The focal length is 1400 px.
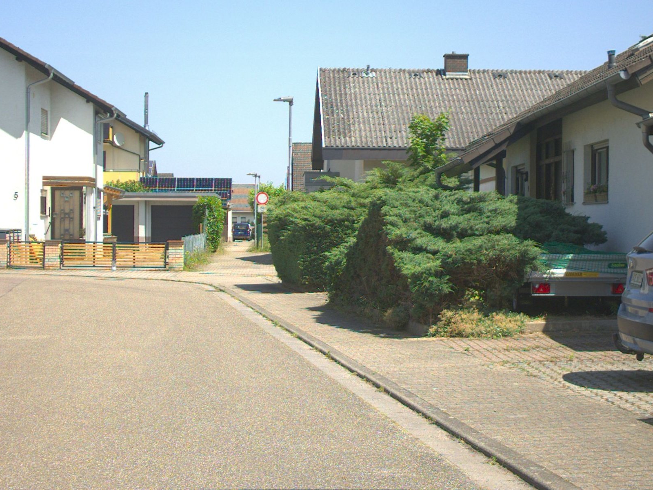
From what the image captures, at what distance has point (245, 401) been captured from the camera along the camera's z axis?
1200 cm

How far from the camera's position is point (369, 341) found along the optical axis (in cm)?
1814

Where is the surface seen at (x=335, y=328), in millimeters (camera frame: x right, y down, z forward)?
(130, 1212, 20541)

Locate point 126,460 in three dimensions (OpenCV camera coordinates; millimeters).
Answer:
(-1282, 1368, 8945)

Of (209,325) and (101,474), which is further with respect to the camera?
(209,325)

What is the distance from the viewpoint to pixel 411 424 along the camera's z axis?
36.5 ft

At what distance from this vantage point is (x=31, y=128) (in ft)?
148

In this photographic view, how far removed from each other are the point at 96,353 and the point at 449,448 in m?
7.06

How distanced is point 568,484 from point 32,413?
4.72m

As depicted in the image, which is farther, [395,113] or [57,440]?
[395,113]

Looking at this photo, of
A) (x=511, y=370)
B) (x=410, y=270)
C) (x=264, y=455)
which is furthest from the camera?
(x=410, y=270)

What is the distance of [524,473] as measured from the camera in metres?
8.83

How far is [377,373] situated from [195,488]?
251 inches

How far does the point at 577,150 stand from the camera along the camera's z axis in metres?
25.7

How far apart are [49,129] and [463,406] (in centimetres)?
3720

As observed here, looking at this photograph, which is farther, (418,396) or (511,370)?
(511,370)

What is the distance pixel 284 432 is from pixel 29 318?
12159mm

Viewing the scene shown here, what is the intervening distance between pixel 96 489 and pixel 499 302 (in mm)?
11406

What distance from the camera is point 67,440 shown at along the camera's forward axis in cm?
977

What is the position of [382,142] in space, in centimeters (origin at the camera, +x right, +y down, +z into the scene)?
(188, -343, 4702)

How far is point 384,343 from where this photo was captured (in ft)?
58.6

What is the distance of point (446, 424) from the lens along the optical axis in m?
10.9

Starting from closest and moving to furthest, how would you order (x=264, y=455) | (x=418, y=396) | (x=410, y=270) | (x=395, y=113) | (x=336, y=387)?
1. (x=264, y=455)
2. (x=418, y=396)
3. (x=336, y=387)
4. (x=410, y=270)
5. (x=395, y=113)
